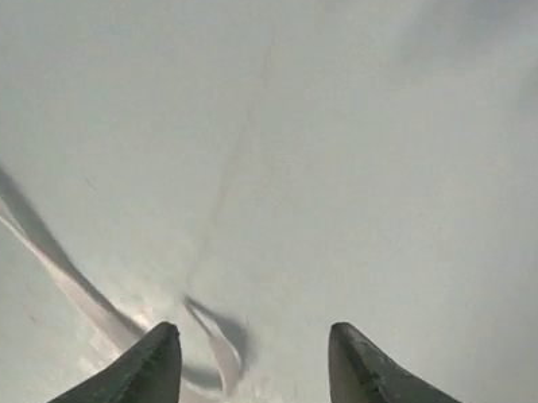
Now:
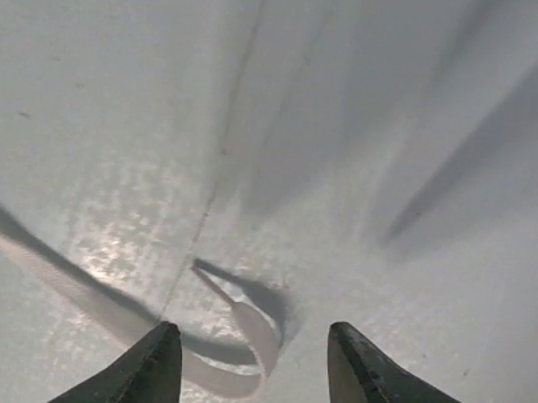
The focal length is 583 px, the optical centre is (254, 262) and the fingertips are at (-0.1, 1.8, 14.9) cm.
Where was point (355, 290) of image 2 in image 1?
[302, 328]
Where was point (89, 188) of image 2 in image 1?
[122, 236]
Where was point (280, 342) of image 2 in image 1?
[240, 372]
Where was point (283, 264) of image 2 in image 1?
[249, 304]
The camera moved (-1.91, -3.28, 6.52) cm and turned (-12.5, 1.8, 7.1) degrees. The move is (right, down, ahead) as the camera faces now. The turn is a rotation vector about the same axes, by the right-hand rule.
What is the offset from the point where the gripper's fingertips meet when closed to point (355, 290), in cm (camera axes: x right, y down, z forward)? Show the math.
Same point in image 1: (302, 328)
Lens distortion: small
Without the rotation = (302, 328) rotated by (12.5, -1.8, -7.1) degrees = (283, 195)
Parallax in y = 195 - 290 = -95 px
Pixels from centre = 195 - 262 = -67 px
Depth = (focal length · move down - pixels from centre · move ahead) / parallax = (583 · (-3.28) - (-67) · 6.52) / (-95) = (-1912.24 - (-436.84)) / (-95) = -1475.4 / (-95) = 15.5 cm
Right of the camera = (x - centre x) · depth / focal length = (355 - 254) · 15.5 / 583 = 2.7 cm
Down from the camera = (y - centre y) · depth / focal length = (290 - 262) · 15.5 / 583 = 0.7 cm
Offset = (right, down, depth) - fingertips = (2.7, 0.7, 15.5) - (-0.1, 1.8, 14.9) = (2.8, -1.1, 0.6) cm
Would closing now pinch that exact spot? maybe
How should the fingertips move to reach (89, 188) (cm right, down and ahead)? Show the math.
Same point in image 1: (122, 236)
Lens distortion: small
Without the rotation = (122, 236) rotated by (12.5, -1.8, -7.1) degrees = (88, 123)
Parallax in y = 123 - 188 = -65 px
Pixels from centre = 123 - 262 = -139 px
Depth = (focal length · move down - pixels from centre · move ahead) / parallax = (583 · (-3.28) - (-139) · 6.52) / (-65) = (-1912.24 - (-906.28)) / (-65) = -1005.96 / (-65) = 15.5 cm
Right of the camera = (x - centre x) · depth / focal length = (89 - 254) · 15.5 / 583 = -4.4 cm
Down from the camera = (y - centre y) · depth / focal length = (188 - 262) · 15.5 / 583 = -2.0 cm
Offset = (right, down, depth) - fingertips = (-4.4, -2.0, 15.5) - (-0.1, 1.8, 14.9) = (-4.3, -3.8, 0.6) cm
Would closing now pinch that exact spot? no
